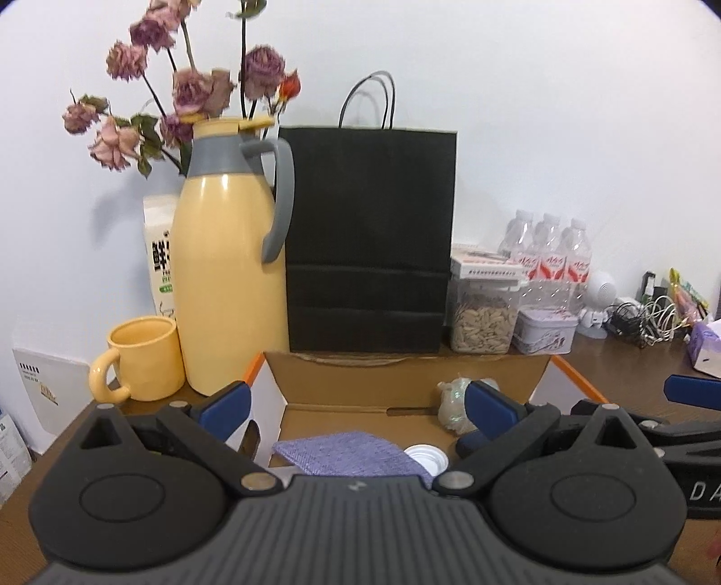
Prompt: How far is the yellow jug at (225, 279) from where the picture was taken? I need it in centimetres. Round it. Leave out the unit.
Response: 33

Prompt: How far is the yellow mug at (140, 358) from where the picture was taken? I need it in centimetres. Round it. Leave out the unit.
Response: 32

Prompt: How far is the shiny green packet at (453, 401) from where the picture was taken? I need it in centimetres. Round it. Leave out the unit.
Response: 30

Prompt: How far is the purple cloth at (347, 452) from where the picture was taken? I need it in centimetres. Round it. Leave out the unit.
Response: 26

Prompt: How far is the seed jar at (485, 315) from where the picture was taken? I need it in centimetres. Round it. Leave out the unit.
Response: 48

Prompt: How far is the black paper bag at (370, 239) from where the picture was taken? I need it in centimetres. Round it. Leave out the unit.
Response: 47

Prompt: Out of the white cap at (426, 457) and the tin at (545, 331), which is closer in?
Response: white cap

